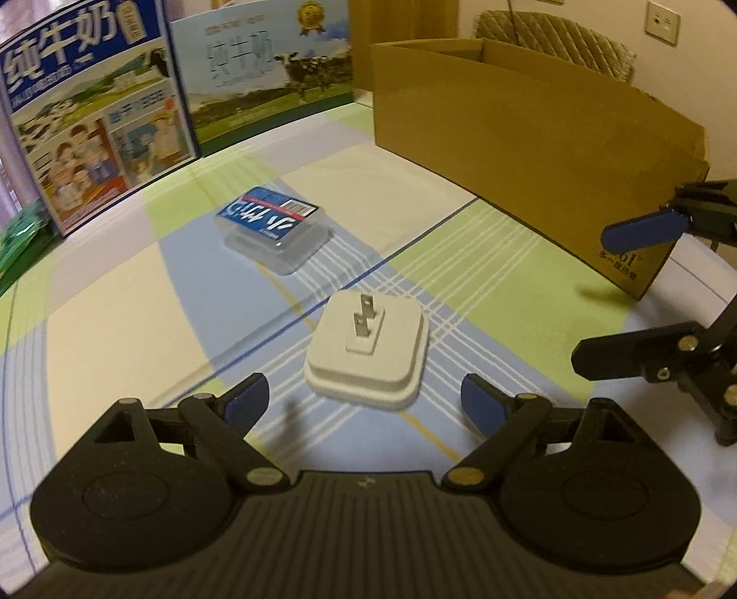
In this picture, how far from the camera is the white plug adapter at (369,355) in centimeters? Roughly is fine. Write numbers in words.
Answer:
Seventeen centimetres
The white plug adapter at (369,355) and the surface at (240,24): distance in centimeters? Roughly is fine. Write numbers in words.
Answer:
Forty-four centimetres
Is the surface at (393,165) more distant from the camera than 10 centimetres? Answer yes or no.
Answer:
Yes
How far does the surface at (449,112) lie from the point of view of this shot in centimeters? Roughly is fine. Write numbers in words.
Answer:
Twenty-eight centimetres
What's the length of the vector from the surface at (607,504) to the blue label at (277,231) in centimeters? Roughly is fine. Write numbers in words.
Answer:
Twenty-four centimetres
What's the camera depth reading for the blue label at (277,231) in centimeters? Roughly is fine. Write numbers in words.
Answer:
Twenty-four centimetres
